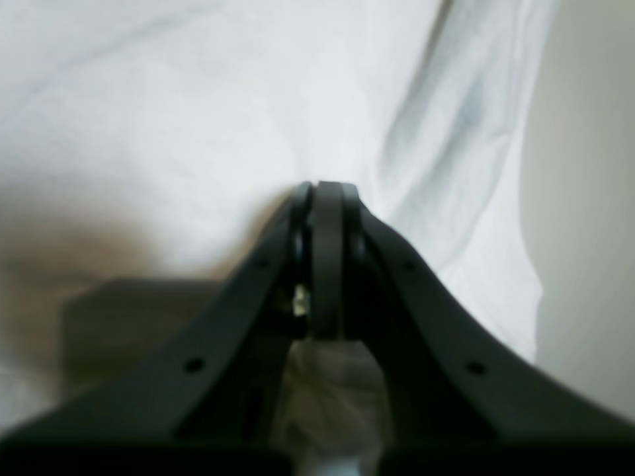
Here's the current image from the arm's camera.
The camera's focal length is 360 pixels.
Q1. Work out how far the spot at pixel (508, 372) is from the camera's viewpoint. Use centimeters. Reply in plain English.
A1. The z-distance from the camera to the spot at pixel (508, 372) is 5.5 cm.

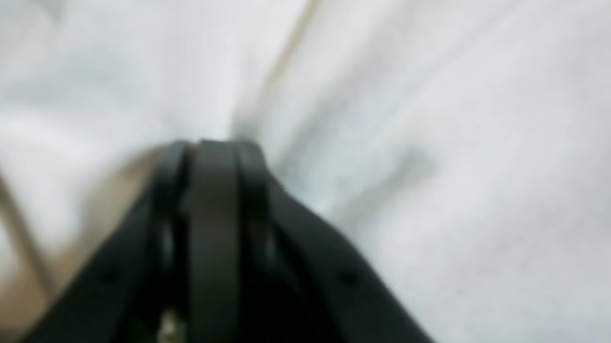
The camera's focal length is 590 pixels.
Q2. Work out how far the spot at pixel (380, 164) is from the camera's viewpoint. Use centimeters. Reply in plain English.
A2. The z-distance from the camera to the spot at pixel (380, 164) is 12.5 cm.

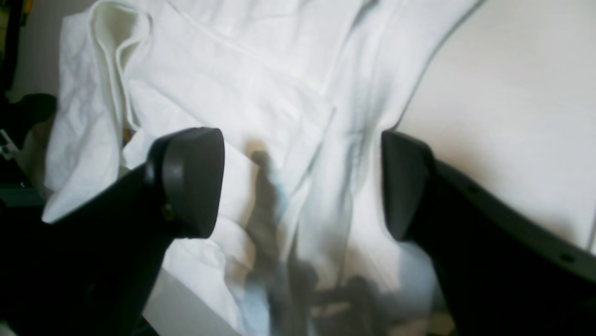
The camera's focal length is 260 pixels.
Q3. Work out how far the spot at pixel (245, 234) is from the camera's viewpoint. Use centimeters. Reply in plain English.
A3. The z-distance from the camera to the spot at pixel (245, 234) is 15.6 cm.

